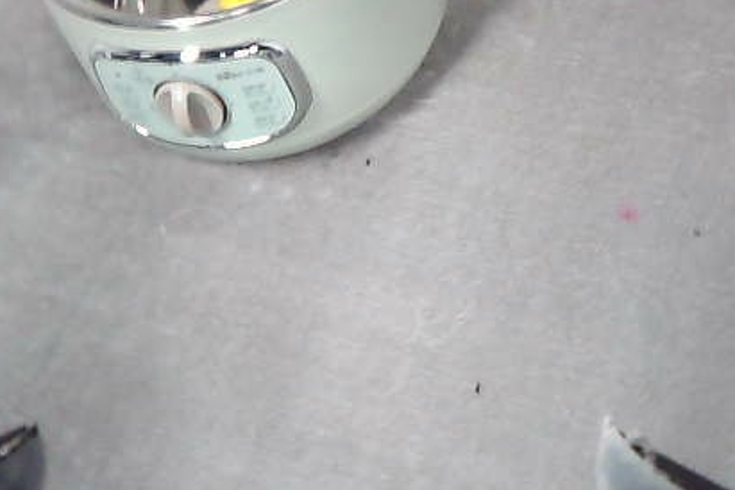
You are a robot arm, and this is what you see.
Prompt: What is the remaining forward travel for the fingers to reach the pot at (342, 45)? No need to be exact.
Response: Roughly 34 centimetres

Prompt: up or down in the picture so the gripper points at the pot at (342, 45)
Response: Up

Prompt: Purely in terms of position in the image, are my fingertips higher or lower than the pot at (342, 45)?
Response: Lower

